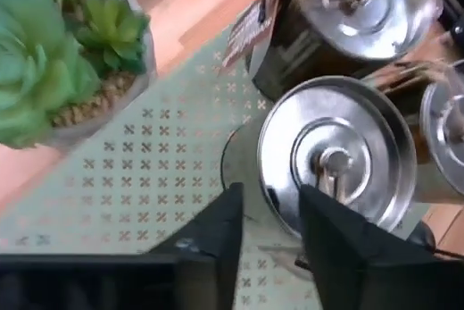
What's the approach-axis offset to the green spiky potted plant near (39, 60) from the fingertips? Give it in centimetres.
roughly 7.1 centimetres
What left-right and up-down translation of the end effector aligns it with the green spiky potted plant near (39, 60), leaving depth alone? Give it in centimetres.
left by 12.6 centimetres; up by 4.9 centimetres
